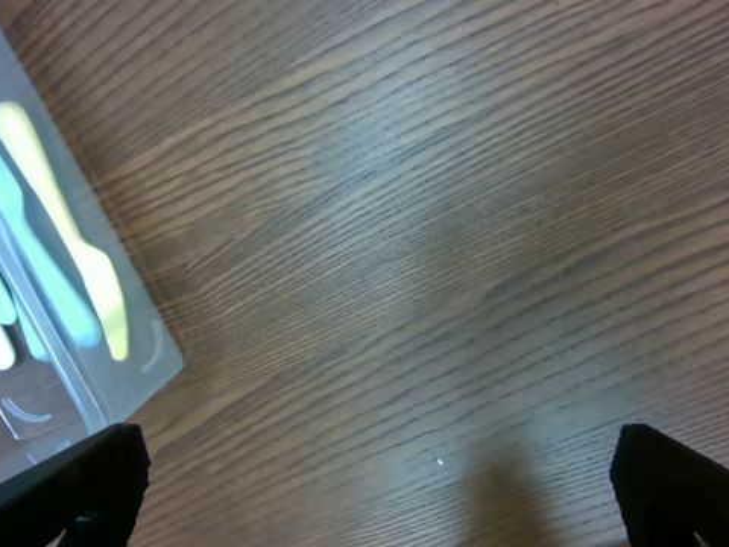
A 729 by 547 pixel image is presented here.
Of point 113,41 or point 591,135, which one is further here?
point 113,41

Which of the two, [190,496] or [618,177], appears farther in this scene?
[190,496]

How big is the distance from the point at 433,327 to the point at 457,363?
0.089 ft

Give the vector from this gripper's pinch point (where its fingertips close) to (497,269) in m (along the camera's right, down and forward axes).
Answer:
(0.075, -0.037, 0.188)

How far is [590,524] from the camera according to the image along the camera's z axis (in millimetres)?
302

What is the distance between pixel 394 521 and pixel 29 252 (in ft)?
0.989

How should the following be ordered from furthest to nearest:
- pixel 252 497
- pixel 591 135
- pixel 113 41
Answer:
pixel 252 497 > pixel 113 41 > pixel 591 135

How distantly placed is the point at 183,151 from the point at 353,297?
0.138 metres

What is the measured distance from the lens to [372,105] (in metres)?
0.278

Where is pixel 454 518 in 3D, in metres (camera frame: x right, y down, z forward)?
(0.059, 0.160, 0.318)

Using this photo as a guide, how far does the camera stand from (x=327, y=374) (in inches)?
12.43

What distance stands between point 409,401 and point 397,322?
0.052 m

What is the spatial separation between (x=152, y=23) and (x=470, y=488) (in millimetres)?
345

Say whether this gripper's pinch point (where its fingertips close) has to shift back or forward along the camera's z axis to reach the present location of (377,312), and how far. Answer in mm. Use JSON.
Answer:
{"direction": "forward", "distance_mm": 207}

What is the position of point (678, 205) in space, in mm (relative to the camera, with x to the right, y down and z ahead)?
(168, -36, 259)

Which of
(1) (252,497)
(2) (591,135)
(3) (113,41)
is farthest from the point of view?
(1) (252,497)

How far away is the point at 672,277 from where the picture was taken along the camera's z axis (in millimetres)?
266

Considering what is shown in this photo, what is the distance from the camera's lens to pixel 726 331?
0.266 m

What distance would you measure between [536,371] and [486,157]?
0.422 ft

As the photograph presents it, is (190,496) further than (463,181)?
Yes

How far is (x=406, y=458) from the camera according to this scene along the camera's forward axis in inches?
12.47

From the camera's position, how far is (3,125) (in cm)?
30.6

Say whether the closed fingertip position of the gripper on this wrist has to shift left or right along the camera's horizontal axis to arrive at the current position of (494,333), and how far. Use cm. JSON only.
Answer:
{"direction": "right", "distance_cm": 7.6}

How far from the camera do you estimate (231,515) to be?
351mm

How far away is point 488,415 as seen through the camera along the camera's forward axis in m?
0.301

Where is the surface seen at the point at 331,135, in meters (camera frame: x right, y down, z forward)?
(-0.019, -0.080, 0.286)

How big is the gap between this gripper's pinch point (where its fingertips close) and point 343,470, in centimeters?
25.1
